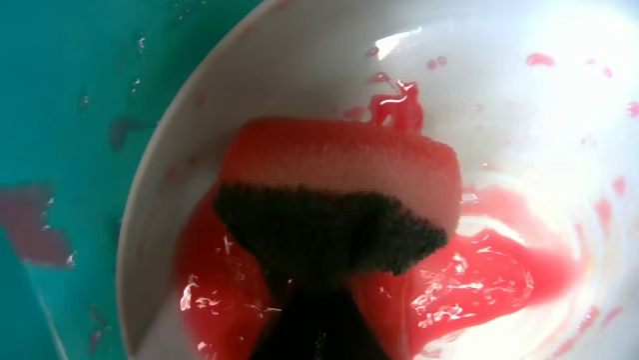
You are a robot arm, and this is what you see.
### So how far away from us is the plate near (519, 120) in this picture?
8.6 cm

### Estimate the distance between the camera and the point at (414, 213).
8.5 cm

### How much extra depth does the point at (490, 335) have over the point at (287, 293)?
2.1 cm

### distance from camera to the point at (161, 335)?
10.4 cm

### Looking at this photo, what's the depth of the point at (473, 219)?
9.7 cm

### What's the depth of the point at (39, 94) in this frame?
8.4 cm

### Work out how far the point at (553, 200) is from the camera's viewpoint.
9.5 cm

